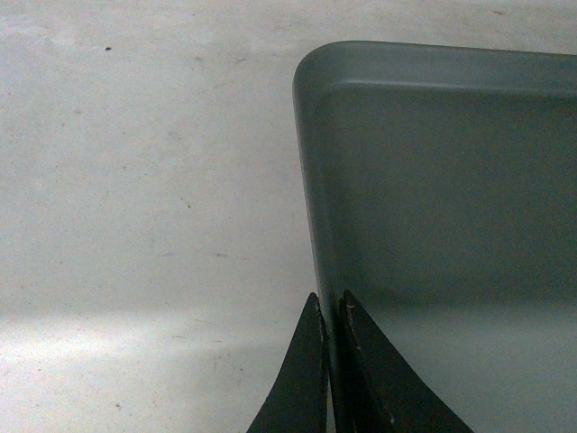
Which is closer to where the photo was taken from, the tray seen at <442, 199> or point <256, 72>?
The tray seen at <442, 199>.
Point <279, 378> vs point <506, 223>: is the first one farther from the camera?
No.
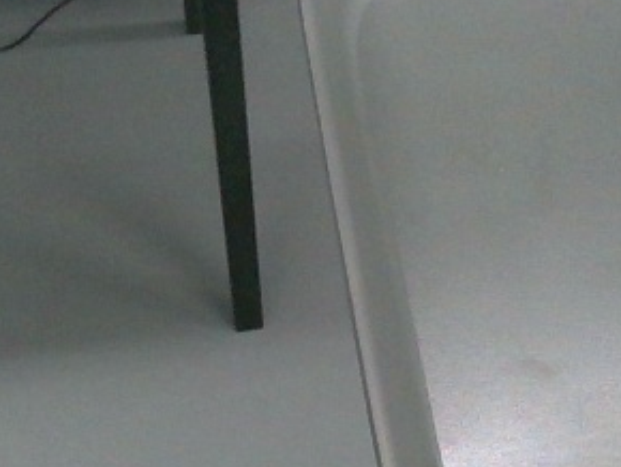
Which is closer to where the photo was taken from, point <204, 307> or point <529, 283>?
Point <529, 283>.
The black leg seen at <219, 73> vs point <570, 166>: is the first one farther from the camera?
Yes.
